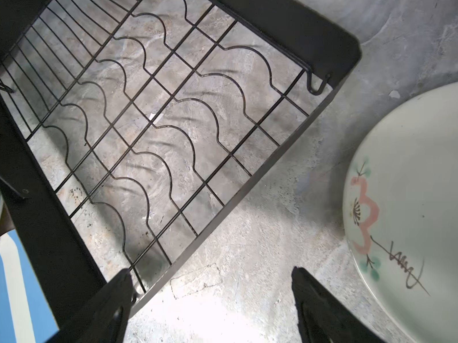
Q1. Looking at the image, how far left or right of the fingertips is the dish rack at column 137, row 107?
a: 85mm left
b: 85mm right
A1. a

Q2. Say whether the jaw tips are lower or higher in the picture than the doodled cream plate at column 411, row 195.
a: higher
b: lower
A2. b

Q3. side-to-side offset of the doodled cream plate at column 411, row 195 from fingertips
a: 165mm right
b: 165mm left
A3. a

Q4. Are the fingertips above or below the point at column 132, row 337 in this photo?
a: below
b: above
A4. b

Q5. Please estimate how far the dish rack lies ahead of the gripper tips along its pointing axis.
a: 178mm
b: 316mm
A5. a

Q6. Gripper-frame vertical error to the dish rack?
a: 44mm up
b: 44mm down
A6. a

